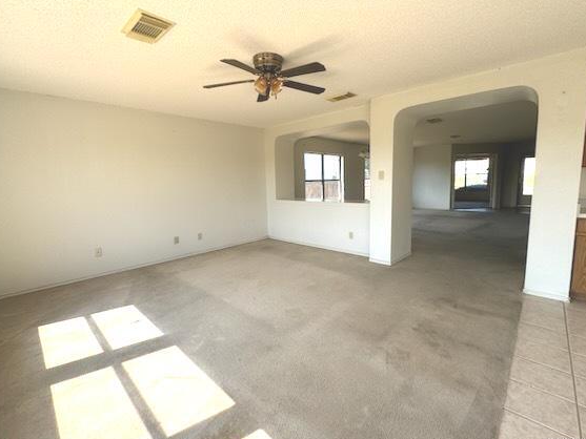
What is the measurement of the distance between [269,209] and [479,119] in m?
4.72

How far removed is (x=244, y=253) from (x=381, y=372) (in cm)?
339

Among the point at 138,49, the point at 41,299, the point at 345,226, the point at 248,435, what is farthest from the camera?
the point at 345,226

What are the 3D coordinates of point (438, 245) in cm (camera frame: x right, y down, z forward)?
(266, 46, 514)

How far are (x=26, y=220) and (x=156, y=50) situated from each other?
2660 mm

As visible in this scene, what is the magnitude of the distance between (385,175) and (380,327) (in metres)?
2.19

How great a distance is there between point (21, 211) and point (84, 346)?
2.10 metres

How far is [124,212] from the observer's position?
13.3ft

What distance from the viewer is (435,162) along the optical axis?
9624 millimetres

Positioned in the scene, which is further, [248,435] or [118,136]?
[118,136]

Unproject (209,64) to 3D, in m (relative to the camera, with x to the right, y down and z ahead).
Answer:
(-0.78, -1.45, 2.54)

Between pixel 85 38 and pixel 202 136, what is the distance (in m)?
2.78

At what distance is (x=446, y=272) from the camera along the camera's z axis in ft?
12.2

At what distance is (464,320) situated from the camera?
2.50 meters

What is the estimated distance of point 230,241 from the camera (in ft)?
17.9

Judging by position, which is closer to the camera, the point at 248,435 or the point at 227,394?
the point at 248,435

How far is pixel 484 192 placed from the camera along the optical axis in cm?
1252

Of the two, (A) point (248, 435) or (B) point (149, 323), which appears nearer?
(A) point (248, 435)

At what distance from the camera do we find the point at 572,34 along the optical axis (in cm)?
216

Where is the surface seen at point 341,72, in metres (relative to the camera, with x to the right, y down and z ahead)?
(0.50, -1.54, 2.86)

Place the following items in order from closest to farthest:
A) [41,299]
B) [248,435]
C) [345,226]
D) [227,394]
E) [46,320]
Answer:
[248,435], [227,394], [46,320], [41,299], [345,226]

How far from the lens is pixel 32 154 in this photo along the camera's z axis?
127 inches

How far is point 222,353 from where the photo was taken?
2.13 meters
